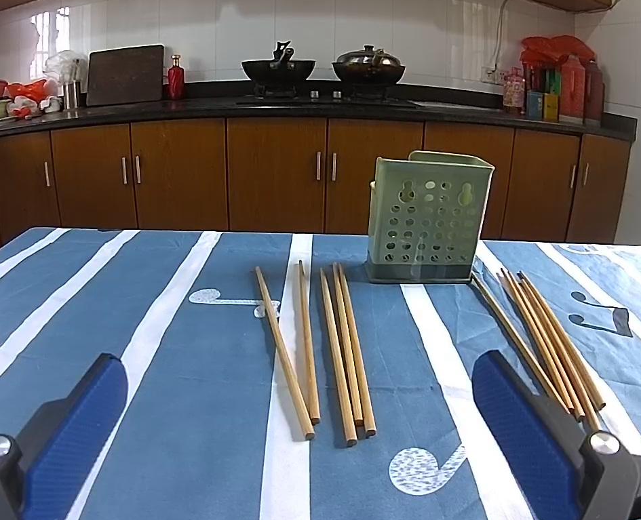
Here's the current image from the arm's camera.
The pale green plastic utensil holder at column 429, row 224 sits 45.3 cm from the camera.
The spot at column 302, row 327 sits 38.7 cm from the camera.
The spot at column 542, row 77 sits 188.0 cm from the camera.
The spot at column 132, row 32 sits 175.9 cm from the camera.
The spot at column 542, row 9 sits 184.3 cm from the camera.
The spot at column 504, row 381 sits 9.6 cm from the camera.
